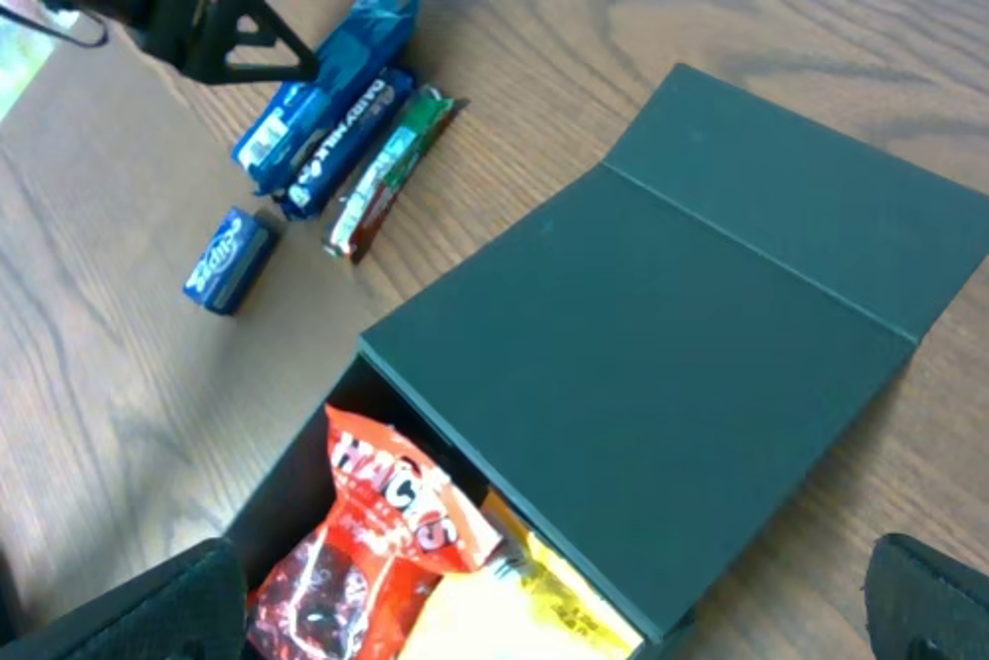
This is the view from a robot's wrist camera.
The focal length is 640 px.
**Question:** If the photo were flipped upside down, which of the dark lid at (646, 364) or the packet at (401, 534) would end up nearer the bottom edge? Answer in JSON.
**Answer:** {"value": "the dark lid"}

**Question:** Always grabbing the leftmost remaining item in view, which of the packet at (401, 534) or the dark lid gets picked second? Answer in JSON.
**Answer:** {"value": "the dark lid"}

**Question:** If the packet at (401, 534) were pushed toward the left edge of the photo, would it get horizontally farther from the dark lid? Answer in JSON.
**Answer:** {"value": "yes"}

